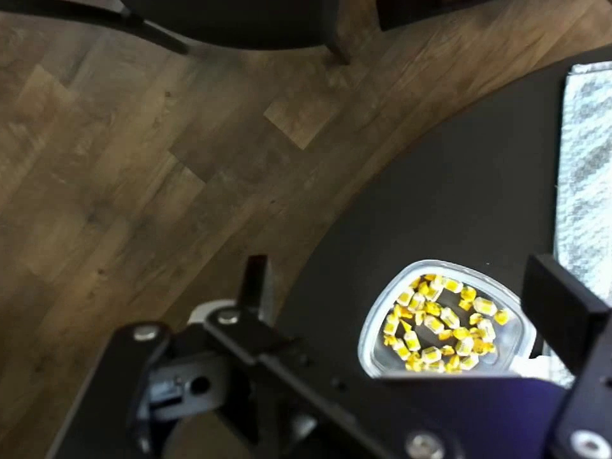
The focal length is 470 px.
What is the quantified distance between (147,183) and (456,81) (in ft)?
3.005

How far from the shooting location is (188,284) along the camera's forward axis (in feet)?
4.780

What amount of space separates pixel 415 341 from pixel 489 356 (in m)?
0.090

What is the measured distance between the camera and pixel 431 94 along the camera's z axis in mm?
1218

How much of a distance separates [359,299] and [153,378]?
0.502 meters

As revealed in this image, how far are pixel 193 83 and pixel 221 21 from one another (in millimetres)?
536

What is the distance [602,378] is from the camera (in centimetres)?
8.5

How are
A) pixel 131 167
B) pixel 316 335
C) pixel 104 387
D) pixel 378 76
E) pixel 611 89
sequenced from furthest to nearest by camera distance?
pixel 131 167 → pixel 378 76 → pixel 316 335 → pixel 611 89 → pixel 104 387

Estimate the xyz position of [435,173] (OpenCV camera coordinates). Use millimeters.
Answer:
(149, -65, 537)

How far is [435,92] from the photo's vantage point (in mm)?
1216

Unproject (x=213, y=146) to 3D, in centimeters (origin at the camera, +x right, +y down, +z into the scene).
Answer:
(-26.6, -23.9, 134.6)

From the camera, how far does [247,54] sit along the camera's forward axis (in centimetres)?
127.3

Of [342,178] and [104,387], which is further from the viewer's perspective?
[342,178]

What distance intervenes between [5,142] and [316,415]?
1677 mm

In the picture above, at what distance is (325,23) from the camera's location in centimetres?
79.4

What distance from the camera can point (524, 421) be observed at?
0.083m

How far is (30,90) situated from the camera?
1394 millimetres

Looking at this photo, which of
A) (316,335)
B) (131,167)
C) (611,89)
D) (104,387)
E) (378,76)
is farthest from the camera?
(131,167)

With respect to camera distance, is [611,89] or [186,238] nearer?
[611,89]

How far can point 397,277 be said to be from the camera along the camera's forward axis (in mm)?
528

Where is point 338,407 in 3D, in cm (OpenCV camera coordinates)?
(0.6, 3.0, 7.8)

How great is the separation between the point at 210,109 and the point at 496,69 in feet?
2.514

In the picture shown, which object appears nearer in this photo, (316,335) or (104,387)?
(104,387)
